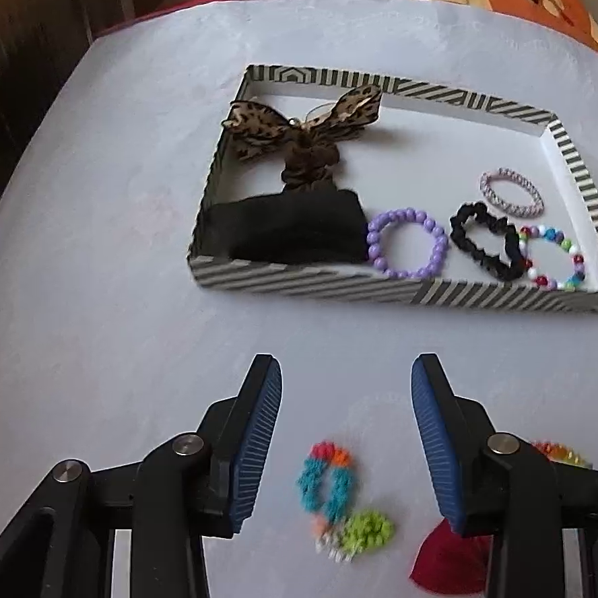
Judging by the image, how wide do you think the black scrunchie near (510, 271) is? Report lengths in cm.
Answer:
7 cm
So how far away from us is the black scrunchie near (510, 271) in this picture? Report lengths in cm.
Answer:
30 cm
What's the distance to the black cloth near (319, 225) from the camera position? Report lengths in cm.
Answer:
27 cm
